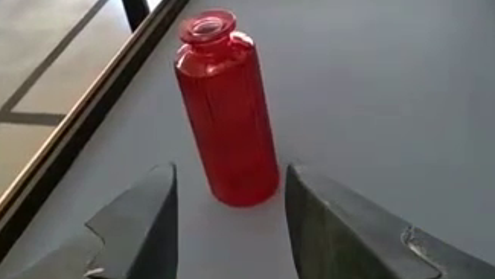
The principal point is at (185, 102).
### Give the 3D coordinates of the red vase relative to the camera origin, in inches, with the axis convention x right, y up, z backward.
(0.7, 1.0, -11.4)

